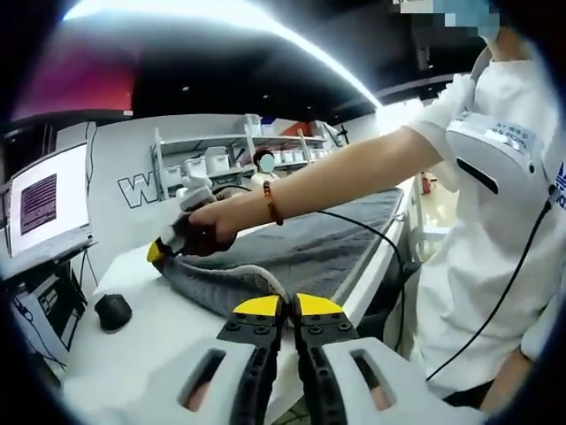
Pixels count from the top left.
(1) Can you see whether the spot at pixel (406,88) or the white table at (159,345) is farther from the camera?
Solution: the spot at pixel (406,88)
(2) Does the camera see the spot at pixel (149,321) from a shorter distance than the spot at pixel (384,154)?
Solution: yep
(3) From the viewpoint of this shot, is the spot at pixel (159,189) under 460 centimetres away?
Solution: yep
